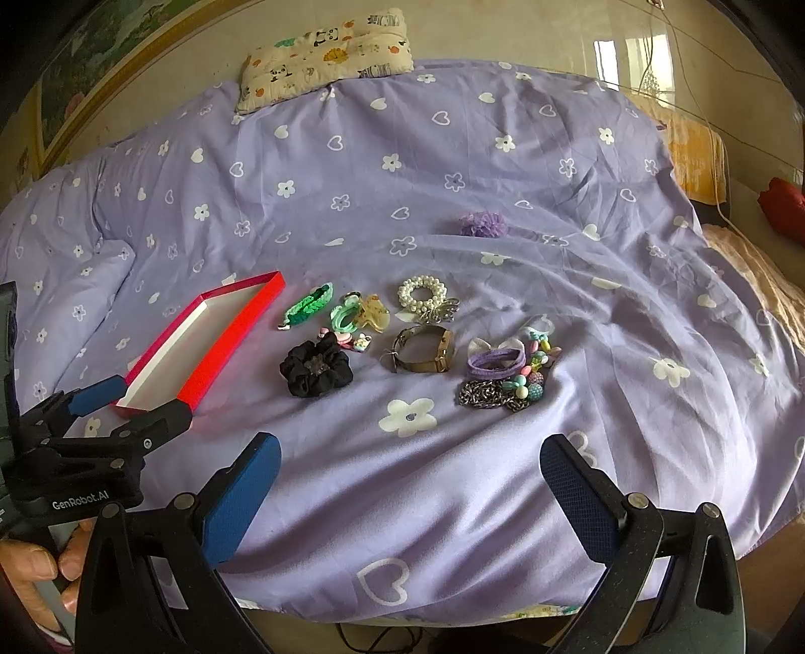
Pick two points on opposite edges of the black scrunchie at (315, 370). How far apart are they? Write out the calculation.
Physical size ≈ 6.0 cm
Opposite edges: (286, 383), (345, 353)
Size in pixels = √((345 - 286)² + (383 - 353)²) = 66 px
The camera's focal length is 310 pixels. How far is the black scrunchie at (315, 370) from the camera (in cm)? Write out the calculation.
Depth = focal length · physical size / size in pixels = 310 · 6.0 / 66 = 28.2 cm
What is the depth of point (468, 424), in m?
0.210
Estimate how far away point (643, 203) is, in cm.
46.1
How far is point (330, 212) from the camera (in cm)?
59.7
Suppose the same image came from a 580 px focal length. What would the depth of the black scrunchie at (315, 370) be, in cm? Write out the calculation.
Depth = focal length · physical size / size in pixels = 580 · 6.0 / 66 = 52.7 cm
